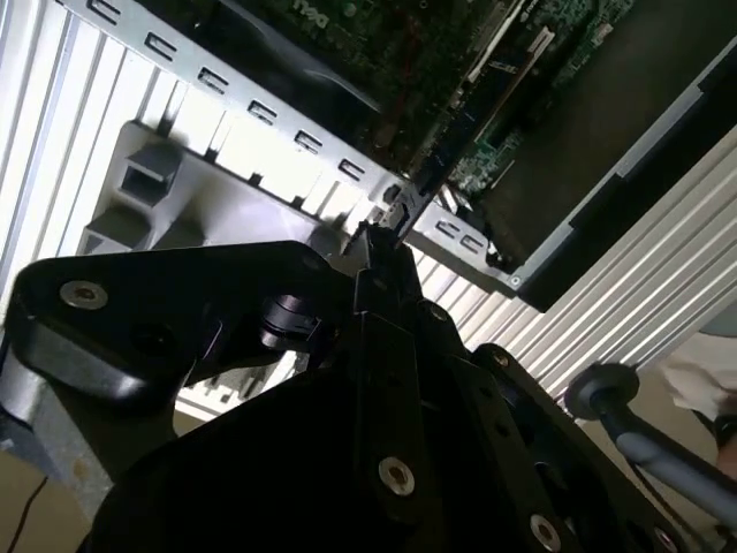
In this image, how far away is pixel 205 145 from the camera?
1.179ft

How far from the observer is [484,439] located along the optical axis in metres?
0.076

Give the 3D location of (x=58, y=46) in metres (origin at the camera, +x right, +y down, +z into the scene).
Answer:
(-0.220, -0.163, 0.322)

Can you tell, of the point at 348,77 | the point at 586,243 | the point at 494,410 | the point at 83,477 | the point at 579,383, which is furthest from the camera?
the point at 579,383

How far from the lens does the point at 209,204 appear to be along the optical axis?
38.0 cm

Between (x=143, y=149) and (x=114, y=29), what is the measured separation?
18.5cm

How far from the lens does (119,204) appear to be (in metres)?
0.377

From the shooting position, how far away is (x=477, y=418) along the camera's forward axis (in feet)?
0.265

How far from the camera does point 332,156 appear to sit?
19.9cm

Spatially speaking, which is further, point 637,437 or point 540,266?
point 637,437

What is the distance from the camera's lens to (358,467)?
0.062m

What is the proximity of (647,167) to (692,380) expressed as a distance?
74.6 centimetres

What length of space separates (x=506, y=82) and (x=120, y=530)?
0.147m

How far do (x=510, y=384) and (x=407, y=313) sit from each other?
0.032m

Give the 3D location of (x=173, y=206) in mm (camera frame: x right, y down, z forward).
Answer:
(-162, -58, 380)

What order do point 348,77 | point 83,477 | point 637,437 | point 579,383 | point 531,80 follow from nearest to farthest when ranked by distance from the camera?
point 83,477 < point 348,77 < point 531,80 < point 637,437 < point 579,383

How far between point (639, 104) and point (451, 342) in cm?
21.3

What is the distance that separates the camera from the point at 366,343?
8.7cm

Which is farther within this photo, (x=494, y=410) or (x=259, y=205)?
(x=259, y=205)

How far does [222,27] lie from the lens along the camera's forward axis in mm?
192

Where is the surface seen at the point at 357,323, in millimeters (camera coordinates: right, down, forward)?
(-2, 10, 94)

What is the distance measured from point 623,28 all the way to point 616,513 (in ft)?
1.099

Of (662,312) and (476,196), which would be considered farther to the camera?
(662,312)
